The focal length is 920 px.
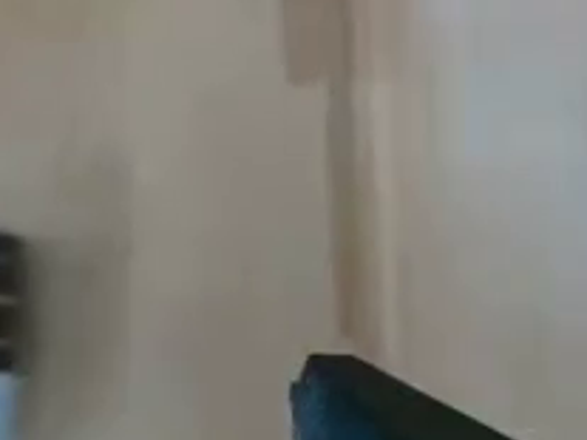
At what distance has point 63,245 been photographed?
0.516 feet

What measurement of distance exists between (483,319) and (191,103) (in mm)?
57

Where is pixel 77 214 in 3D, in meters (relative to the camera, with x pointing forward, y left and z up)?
(0.157, 0.037, 0.001)

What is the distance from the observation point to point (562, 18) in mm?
151

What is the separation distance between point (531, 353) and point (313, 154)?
0.044m

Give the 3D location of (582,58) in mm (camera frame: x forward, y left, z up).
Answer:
(150, -41, 24)

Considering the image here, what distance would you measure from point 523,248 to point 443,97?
26 mm

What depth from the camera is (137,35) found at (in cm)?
15.8

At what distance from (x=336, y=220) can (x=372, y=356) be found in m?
0.022

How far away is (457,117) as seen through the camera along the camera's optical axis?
0.152m

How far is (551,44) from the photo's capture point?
151 mm

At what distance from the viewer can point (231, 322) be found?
154mm

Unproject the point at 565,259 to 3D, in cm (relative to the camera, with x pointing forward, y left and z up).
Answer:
(14.9, -3.9, -0.6)

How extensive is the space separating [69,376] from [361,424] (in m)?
0.079

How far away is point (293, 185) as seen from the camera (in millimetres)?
154

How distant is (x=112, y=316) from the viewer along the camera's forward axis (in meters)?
0.156

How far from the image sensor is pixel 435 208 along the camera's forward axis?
0.497ft

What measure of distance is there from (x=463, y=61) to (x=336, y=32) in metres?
0.020
